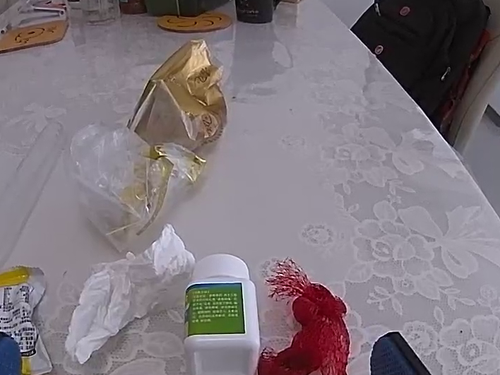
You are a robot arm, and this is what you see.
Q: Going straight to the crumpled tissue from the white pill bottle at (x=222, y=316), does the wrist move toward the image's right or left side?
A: Left.
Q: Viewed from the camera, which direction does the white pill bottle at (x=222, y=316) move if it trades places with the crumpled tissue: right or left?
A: Left.
